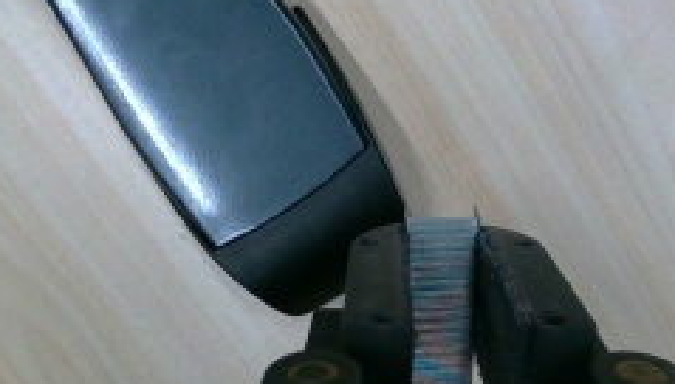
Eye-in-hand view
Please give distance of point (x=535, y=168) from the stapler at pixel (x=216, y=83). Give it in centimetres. The distance is about 8 centimetres.
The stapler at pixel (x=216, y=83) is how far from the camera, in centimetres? Looks like 14 centimetres.
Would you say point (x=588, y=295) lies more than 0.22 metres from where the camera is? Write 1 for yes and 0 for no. 0
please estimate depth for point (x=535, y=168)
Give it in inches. Depth: 6 inches.
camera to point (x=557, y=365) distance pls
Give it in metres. Looks like 0.07 metres.
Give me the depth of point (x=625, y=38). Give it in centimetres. Looks like 15 centimetres.
